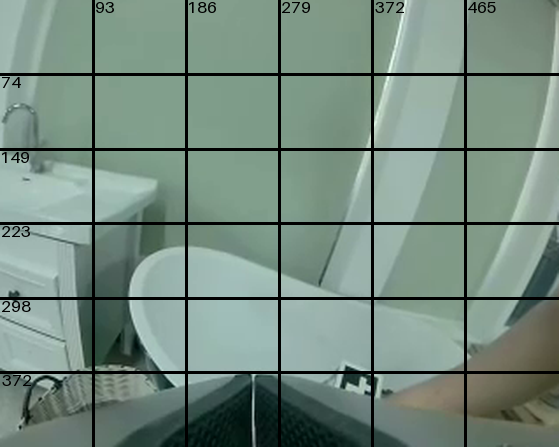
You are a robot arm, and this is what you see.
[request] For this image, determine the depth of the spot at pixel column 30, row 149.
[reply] 95.8 centimetres
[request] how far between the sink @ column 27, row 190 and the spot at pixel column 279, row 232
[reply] 108.5 centimetres
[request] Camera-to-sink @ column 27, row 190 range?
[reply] 76.2 centimetres
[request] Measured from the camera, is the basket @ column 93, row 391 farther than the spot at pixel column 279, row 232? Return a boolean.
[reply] false
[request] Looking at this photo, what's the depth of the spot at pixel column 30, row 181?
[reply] 76.9 centimetres
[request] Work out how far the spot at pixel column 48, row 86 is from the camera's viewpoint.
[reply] 91.4 centimetres
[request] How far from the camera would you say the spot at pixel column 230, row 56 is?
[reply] 101.1 centimetres
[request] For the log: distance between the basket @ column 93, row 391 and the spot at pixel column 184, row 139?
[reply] 99.8 centimetres
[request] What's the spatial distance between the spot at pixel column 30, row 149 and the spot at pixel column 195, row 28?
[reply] 96.3 centimetres
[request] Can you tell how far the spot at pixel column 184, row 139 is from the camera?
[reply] 107.3 centimetres
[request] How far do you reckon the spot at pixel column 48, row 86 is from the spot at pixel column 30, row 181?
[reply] 52.2 centimetres
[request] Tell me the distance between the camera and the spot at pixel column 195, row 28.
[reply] 96.0 centimetres
